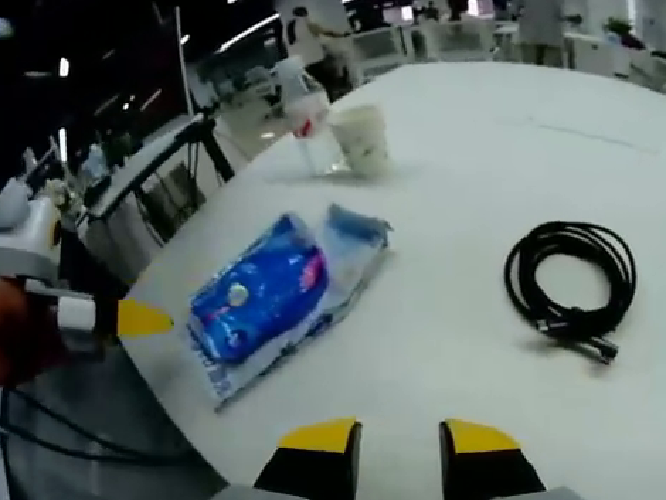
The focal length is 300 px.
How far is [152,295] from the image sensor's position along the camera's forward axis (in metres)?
0.39

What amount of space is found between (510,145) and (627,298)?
27.6 centimetres

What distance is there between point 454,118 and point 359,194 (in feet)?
0.83

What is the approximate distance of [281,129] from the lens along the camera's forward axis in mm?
3363

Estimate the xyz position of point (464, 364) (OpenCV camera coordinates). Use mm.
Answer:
(84, 75, 173)

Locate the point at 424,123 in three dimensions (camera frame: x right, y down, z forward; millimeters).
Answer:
(146, -220, 466)

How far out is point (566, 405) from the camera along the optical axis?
12.2 centimetres

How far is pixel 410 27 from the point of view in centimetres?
237.7

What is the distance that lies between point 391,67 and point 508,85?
2.27 meters

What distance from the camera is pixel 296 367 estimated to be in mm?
220

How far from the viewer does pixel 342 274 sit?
0.845ft

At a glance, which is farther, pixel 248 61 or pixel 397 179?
pixel 248 61

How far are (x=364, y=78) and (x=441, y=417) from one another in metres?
2.96

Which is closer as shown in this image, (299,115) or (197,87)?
(299,115)

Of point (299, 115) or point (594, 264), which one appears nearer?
point (594, 264)

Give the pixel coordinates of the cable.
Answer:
(571,281)

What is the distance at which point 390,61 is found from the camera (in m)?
2.36

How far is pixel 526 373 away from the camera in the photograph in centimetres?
15.0
